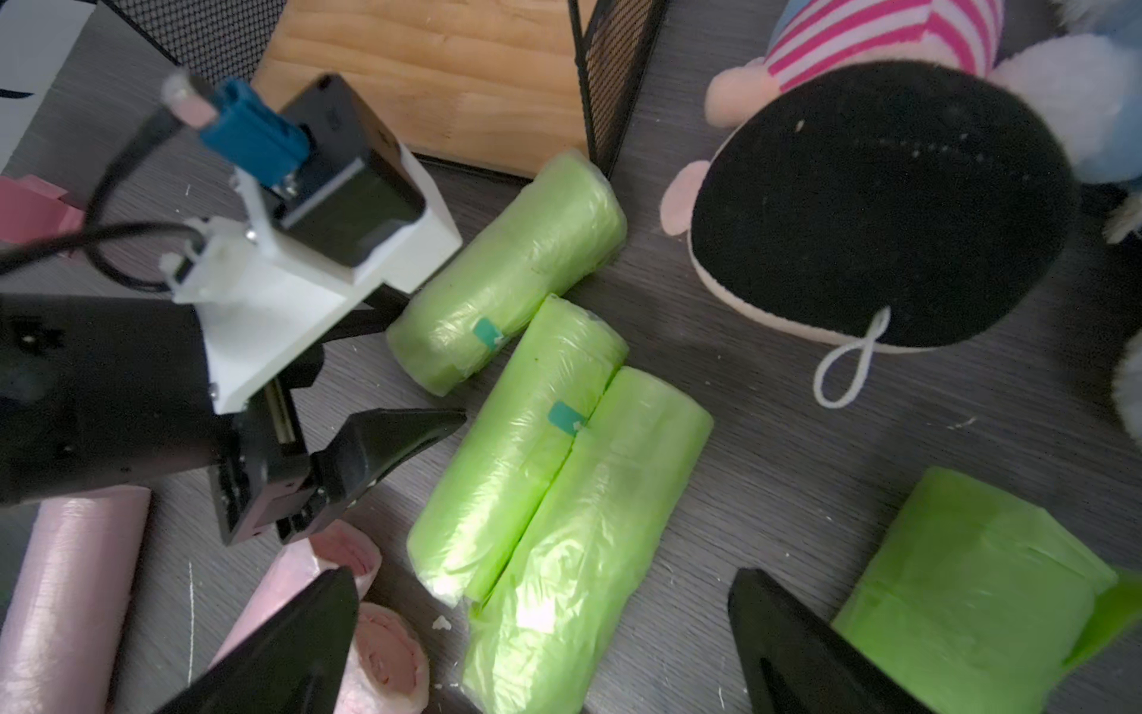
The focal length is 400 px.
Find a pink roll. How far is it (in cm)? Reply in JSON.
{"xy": [77, 616], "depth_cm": 23.9}
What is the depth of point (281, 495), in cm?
14.0
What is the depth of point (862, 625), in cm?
15.0
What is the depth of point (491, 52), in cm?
25.8
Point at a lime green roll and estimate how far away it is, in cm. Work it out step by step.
Position in the image: (568, 355)
Opposite edges: (470, 430), (553, 478)
Size in pixels = √((553 - 470)² + (478 - 430)²) = 96 px
Actual size ≈ 4.5 cm
Distance from the camera = focal length × actual size / size in pixels = 400 × 4.5 / 96 = 18.8 cm
